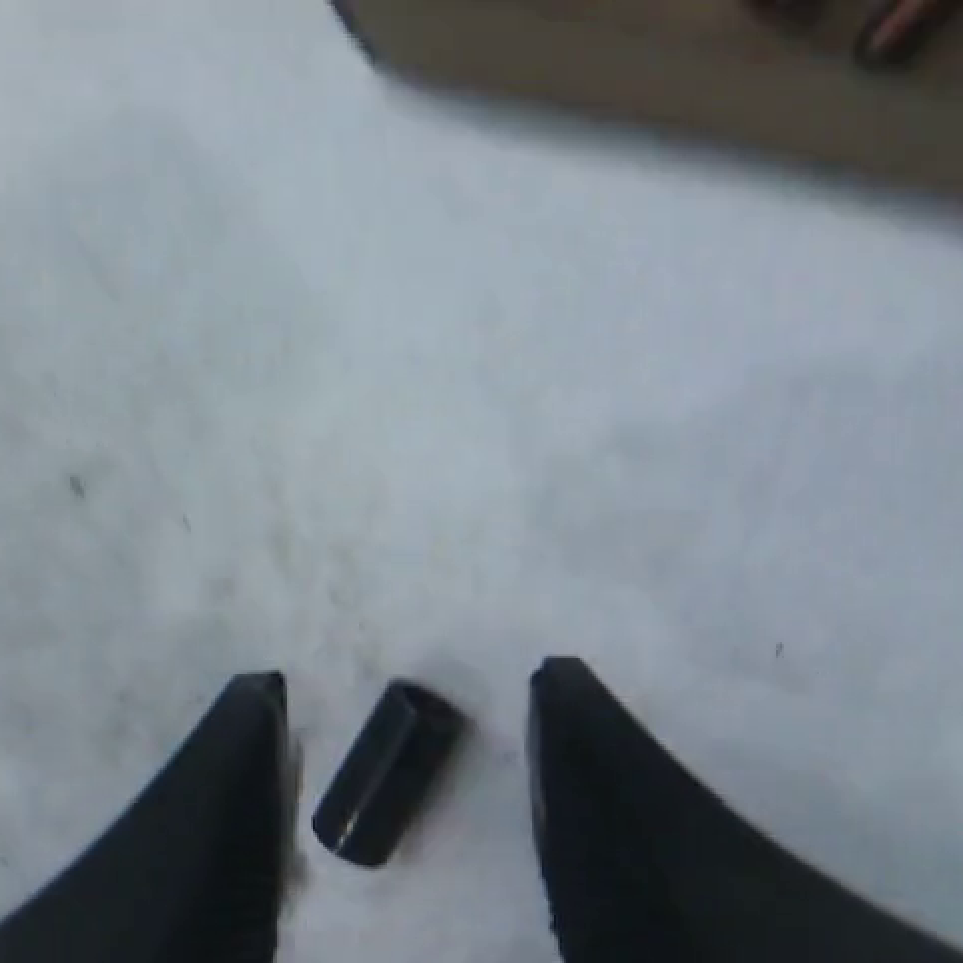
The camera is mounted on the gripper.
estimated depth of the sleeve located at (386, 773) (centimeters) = 21.4
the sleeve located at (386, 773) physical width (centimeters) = 1.9
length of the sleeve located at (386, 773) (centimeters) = 4.0
